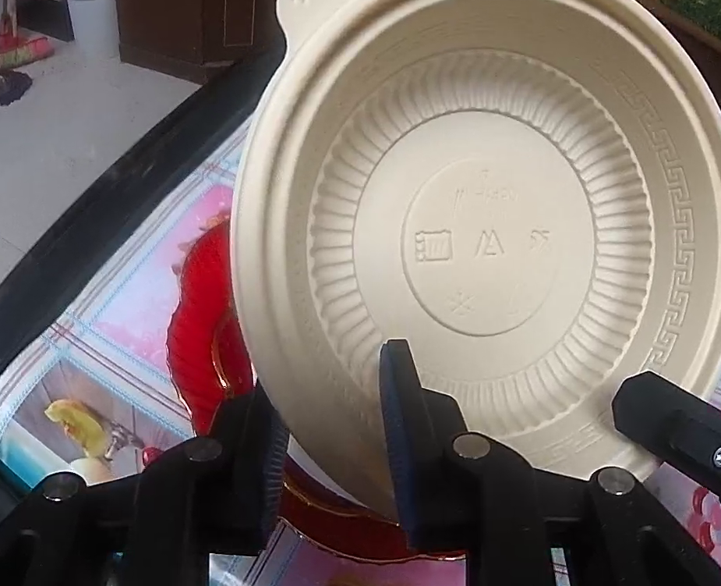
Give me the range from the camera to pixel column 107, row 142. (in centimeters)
131.2 cm
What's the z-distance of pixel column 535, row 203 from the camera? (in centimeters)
14.4 cm
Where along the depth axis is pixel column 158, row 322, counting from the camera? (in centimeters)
23.3 cm
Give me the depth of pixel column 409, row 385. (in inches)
4.0 in
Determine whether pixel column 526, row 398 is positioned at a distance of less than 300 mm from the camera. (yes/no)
Yes
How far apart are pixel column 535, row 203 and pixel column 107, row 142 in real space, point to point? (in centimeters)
151.1 cm
